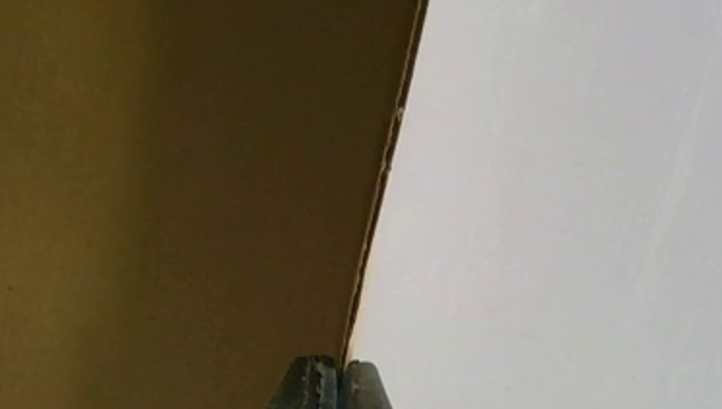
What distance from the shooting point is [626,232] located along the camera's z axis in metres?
0.593

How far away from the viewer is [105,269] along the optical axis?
6.78 inches

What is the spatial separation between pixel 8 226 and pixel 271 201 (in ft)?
0.188

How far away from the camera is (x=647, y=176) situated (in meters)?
0.582

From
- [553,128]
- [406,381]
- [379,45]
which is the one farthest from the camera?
[406,381]

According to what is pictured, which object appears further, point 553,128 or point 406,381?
point 406,381

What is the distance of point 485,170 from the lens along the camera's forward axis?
615 millimetres

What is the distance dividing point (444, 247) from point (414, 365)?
100 millimetres

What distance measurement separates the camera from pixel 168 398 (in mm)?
171

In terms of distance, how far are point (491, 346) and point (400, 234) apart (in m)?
0.111

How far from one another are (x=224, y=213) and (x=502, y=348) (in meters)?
0.500

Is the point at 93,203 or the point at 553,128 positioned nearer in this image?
the point at 93,203

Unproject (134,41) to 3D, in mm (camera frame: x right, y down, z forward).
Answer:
(-44, -32, 168)

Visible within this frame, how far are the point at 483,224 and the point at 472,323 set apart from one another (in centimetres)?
7.8

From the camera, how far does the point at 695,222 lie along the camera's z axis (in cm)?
57.8

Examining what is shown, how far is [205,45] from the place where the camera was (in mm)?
165

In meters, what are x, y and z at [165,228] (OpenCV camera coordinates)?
(-0.039, 0.005, 0.169)

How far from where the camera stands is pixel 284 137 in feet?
0.536

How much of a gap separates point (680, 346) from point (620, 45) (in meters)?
0.218

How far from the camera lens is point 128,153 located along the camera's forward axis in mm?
170

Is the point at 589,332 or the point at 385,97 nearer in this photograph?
the point at 385,97

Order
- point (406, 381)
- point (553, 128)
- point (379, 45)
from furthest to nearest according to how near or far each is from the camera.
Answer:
1. point (406, 381)
2. point (553, 128)
3. point (379, 45)

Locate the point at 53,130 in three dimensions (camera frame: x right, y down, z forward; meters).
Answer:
(-0.062, -0.015, 0.172)
